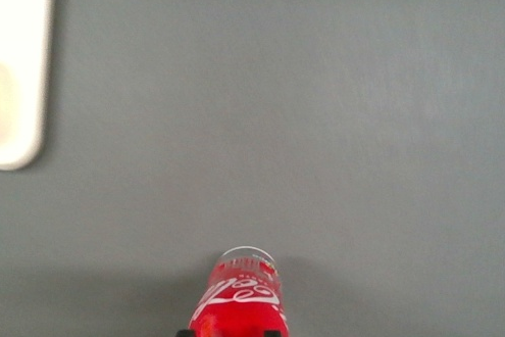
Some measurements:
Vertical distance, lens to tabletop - 351 millimeters.
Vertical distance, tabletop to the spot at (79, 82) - 0 millimeters.
